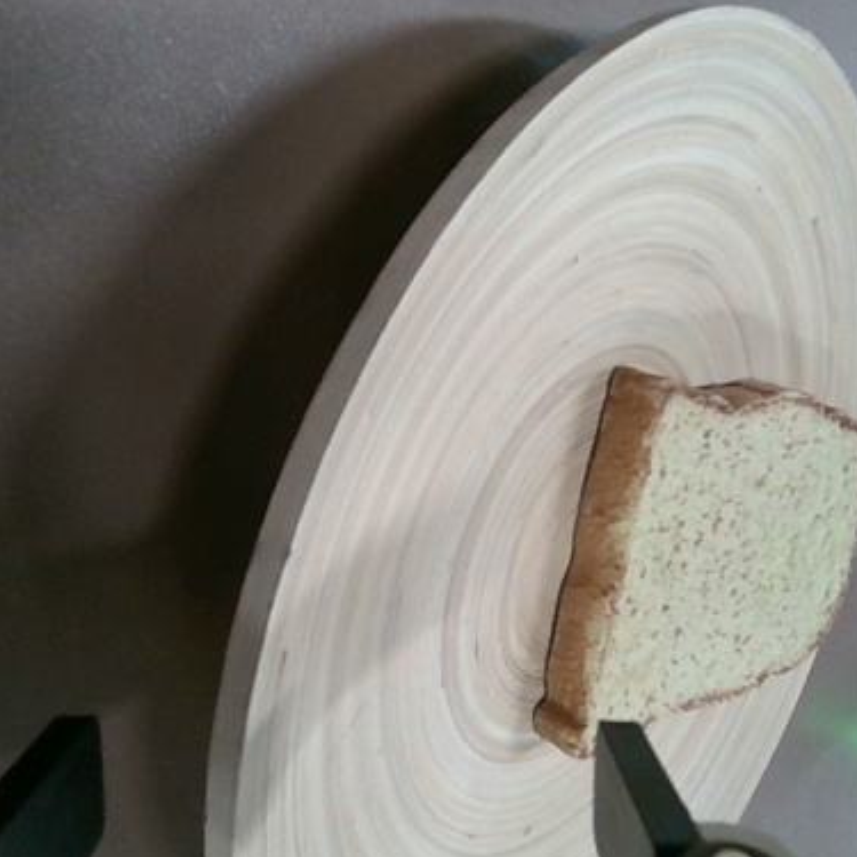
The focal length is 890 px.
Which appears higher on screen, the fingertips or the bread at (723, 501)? the bread at (723, 501)
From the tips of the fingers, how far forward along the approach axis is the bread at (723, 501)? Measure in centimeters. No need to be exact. 12 cm
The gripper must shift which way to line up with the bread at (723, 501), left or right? right
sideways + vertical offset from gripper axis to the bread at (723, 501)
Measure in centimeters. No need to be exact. right 11 cm, up 3 cm
